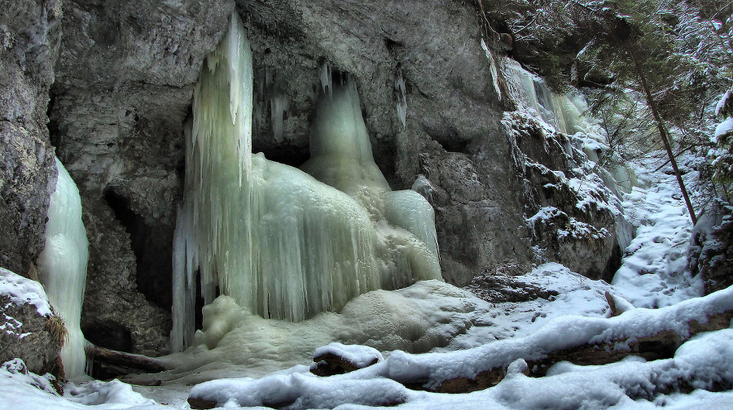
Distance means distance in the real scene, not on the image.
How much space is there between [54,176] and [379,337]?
423 centimetres

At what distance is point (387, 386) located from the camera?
2.96 m

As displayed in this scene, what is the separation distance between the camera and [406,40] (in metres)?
9.23

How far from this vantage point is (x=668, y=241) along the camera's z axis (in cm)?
1217

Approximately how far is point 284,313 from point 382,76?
4910 millimetres

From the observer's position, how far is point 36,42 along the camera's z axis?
17.6ft

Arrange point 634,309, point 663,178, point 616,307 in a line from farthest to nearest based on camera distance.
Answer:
point 663,178, point 616,307, point 634,309

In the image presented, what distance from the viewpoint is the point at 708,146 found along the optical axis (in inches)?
437

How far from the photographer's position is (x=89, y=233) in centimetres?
741

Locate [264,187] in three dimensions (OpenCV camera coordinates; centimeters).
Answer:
(-151, -26, 757)

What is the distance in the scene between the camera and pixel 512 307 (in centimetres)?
840

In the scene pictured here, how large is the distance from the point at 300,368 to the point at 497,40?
9.77 meters

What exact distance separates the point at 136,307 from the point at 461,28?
7374 mm

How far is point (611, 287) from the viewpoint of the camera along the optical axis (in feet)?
33.3

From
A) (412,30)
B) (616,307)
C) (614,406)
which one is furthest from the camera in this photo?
(412,30)

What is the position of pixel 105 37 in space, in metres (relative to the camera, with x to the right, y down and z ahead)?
(-3.44, -2.22, 6.73)

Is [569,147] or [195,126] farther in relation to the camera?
[569,147]

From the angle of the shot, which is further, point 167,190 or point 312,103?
point 312,103

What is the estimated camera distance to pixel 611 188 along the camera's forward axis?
533 inches

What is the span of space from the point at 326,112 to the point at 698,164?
9.42 m

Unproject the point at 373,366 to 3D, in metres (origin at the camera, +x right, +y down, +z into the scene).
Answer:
(0.04, 1.03, 3.26)

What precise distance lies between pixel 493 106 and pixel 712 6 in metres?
5.85

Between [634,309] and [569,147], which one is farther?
[569,147]
